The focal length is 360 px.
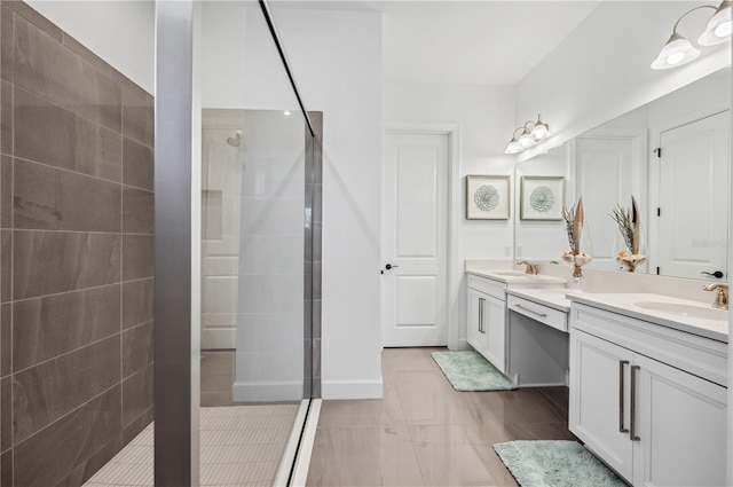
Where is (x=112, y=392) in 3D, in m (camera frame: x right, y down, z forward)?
(-1.22, 0.72, 1.71)

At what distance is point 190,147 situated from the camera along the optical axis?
1.85 ft

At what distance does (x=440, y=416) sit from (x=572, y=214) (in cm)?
178

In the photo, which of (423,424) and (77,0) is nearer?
(77,0)

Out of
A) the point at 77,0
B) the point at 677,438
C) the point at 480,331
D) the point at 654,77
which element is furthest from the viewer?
the point at 480,331

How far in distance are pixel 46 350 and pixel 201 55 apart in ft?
4.81

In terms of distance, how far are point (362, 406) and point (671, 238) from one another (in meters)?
2.04

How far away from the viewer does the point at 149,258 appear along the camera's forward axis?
6.21 ft

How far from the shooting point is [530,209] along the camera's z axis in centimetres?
333

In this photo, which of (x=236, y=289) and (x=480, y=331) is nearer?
(x=236, y=289)

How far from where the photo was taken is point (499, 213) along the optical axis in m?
3.65

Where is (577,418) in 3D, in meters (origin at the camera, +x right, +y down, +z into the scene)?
(1.08, 0.90, 1.82)

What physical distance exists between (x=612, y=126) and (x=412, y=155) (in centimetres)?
177

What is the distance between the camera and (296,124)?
1.86 meters

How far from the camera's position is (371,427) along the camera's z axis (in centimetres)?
209

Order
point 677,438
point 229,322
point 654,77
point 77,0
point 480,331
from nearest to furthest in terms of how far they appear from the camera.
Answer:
1. point 229,322
2. point 677,438
3. point 77,0
4. point 654,77
5. point 480,331

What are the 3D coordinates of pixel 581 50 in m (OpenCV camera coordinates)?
(1.61, -1.44, 2.67)

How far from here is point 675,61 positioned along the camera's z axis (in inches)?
70.2

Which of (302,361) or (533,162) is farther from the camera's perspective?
(533,162)

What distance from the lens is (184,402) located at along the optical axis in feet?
1.86

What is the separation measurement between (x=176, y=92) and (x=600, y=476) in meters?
2.17

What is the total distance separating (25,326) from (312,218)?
1.46 meters

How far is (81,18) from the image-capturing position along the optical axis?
5.10ft
